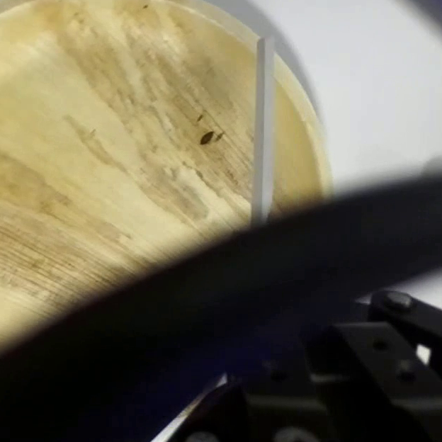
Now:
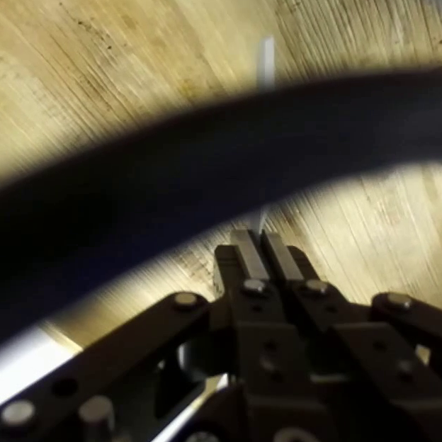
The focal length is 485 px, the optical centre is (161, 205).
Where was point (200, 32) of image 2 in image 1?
[38, 170]
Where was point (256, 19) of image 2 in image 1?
[71, 149]
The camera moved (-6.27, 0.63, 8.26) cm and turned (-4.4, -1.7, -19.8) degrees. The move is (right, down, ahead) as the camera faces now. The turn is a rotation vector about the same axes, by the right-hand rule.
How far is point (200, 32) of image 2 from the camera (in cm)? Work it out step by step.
Same point in image 1: (38, 170)
Lens distortion: small
Without the rotation = (38, 170) rotated by (4.4, 1.7, 19.8) degrees = (77, 96)
Shift in x = 77 - 200 = -123 px
Pixels from centre = 77 - 161 = -84 px
Depth = (focal length * move right - pixels from centre * move ahead) / shift = (485 * (-6.27) - (-84) * 8.26) / (-123) = (-3040.95 - (-693.84)) / (-123) = -2347.11 / (-123) = 19.1 cm
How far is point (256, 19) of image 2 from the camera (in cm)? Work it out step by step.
Same point in image 1: (71, 149)
Lens distortion: small
Without the rotation = (71, 149) rotated by (4.4, 1.7, 19.8) degrees = (115, 87)
Shift in x = 115 - 256 = -141 px
Pixels from centre = 115 - 161 = -46 px
Depth = (focal length * move right - pixels from centre * move ahead) / shift = (485 * (-6.27) - (-46) * 8.26) / (-141) = (-3040.95 - (-379.96)) / (-141) = -2660.99 / (-141) = 18.9 cm
